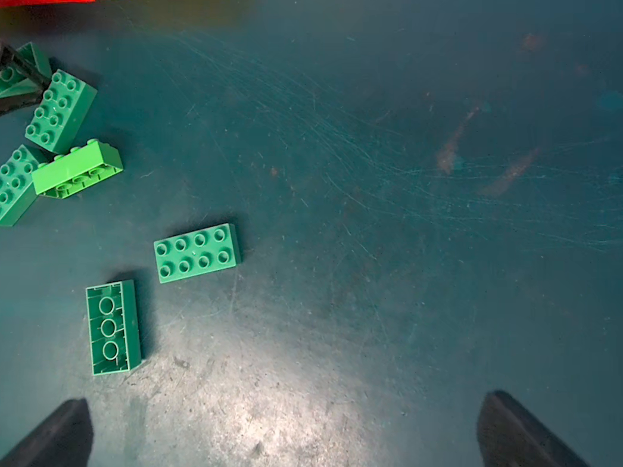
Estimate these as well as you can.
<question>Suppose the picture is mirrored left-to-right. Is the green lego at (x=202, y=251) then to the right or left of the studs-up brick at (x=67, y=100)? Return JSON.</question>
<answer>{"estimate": "left"}</answer>
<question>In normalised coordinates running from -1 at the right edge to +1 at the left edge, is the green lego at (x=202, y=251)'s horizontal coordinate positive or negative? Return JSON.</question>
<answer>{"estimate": "positive"}</answer>
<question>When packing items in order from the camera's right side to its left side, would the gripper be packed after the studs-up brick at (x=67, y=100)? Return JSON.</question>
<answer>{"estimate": "no"}</answer>
